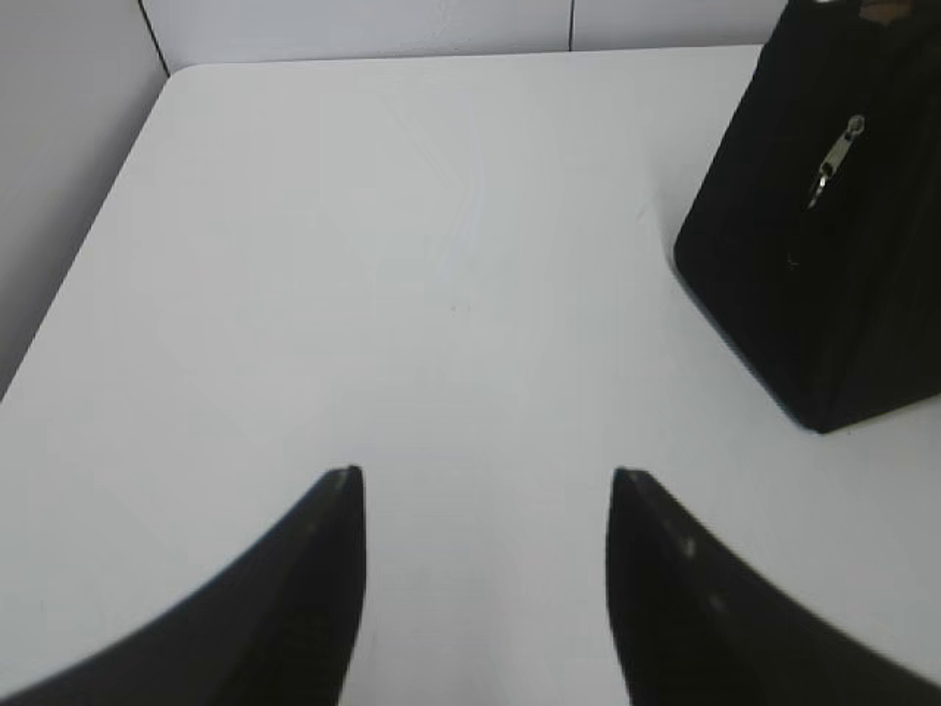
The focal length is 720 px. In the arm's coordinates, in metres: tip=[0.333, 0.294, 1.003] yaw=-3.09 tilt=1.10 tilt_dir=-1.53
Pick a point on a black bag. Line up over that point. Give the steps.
Black bag: pixel (809, 246)
Where the gripper would land: below the image
Offset right in the image: about 0.163 m
Offset up in the image: about 0.215 m
Image right, in the arm's axes = (cos(yaw), sin(yaw)) = (cos(-3.09), sin(-3.09)) = (-0.999, -0.052)
Image up, in the arm's axes = (-sin(yaw), cos(yaw)) = (0.052, -0.999)
Move = offset right * image right + offset up * image up = 0.163 * (-0.999, -0.052) + 0.215 * (0.052, -0.999) = (-0.152, -0.223) m
Target = tip + move = (0.333, 0.294) + (-0.152, -0.223) = (0.181, 0.071) m
Distance to move = sqrt((-0.152)^2 + (-0.223)^2) = 0.270 m
Lined up to begin with (within 0.02 m)? 0.270 >= 0.02, so no
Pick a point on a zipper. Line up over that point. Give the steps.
Zipper: pixel (854, 131)
Where the gripper would land: below the image
Offset right in the image: about 0.161 m
Offset up in the image: about 0.218 m
Image right, in the arm's axes = (cos(yaw), sin(yaw)) = (cos(-3.09), sin(-3.09)) = (-0.999, -0.052)
Image up, in the arm's axes = (-sin(yaw), cos(yaw)) = (0.052, -0.999)
Move = offset right * image right + offset up * image up = 0.161 * (-0.999, -0.052) + 0.218 * (0.052, -0.999) = (-0.150, -0.226) m
Target = tip + move = (0.333, 0.294) + (-0.150, -0.226) = (0.183, 0.068) m
Distance to move = sqrt((-0.150)^2 + (-0.226)^2) = 0.271 m
Lined up to begin with (within 0.02 m)? 0.271 >= 0.02, so no
